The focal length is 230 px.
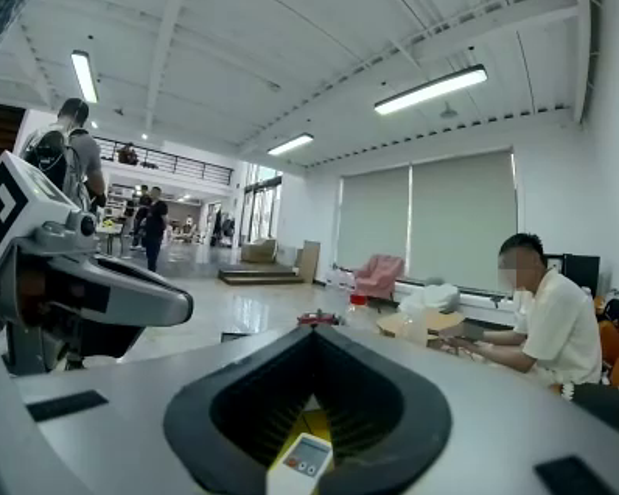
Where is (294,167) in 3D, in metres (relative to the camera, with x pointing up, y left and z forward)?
(1.741, 0.330, 4.936)

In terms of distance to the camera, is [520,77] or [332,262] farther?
[332,262]

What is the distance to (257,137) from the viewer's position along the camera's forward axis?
13.317 ft

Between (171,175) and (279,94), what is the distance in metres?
3.209

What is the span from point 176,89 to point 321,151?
3.018 m

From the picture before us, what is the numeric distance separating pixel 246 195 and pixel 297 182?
1.416 meters

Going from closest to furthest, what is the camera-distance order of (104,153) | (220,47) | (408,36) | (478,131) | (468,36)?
(468,36) → (408,36) → (220,47) → (478,131) → (104,153)

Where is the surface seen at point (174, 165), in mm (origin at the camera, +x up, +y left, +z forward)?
(1706, 2954, 4554)

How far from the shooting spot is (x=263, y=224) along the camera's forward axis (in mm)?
5081

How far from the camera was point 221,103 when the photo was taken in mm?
3030

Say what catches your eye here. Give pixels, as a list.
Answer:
- remote (296,478)

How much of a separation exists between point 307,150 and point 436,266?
3.327 metres

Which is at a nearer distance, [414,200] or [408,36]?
[408,36]

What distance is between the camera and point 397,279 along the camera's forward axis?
3951 millimetres

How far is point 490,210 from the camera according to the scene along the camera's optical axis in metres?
2.899

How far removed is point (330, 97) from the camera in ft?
8.273

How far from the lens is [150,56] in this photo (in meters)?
1.899

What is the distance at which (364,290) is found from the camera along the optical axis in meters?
3.856
